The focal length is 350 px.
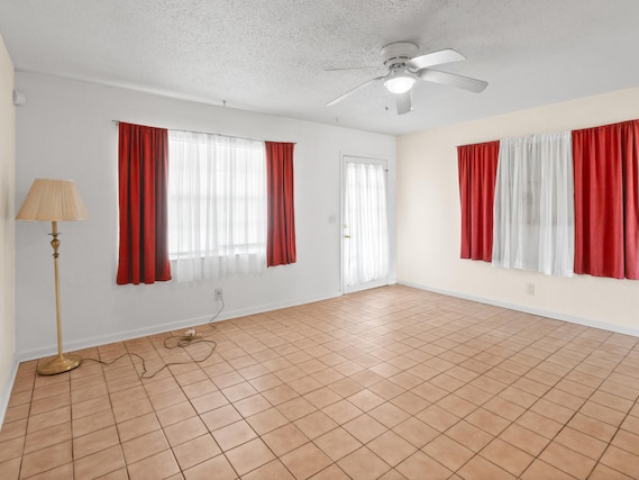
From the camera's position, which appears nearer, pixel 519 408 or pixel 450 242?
pixel 519 408

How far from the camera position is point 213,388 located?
2768mm

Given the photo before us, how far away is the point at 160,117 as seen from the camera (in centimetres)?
389

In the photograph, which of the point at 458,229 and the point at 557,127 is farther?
the point at 458,229

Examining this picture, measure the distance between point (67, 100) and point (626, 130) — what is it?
562 centimetres

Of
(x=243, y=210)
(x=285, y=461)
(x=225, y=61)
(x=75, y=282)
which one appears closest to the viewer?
(x=285, y=461)

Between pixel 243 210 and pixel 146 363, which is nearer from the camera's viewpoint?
pixel 146 363

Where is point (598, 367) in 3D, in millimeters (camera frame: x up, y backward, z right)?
(-1114, -2973, 2448)

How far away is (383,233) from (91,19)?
4.71 metres

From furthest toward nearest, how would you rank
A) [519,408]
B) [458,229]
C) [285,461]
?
[458,229] → [519,408] → [285,461]

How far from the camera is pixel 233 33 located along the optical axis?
2496 millimetres

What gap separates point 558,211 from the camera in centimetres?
407

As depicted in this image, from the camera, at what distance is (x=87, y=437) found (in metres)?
2.20

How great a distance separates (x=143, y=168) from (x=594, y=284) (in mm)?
5194

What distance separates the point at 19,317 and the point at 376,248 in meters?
4.62

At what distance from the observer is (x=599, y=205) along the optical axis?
377cm

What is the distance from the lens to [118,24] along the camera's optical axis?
2419mm

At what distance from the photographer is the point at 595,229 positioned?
3.78 m

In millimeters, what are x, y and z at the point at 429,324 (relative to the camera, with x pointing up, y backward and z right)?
(-1011, -4143, 1327)

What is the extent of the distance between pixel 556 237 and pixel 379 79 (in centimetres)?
302

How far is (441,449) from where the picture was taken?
1996 mm

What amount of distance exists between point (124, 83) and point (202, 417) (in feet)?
10.4

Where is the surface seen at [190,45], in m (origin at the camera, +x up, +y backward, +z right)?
(1.47, -2.69, -0.98)
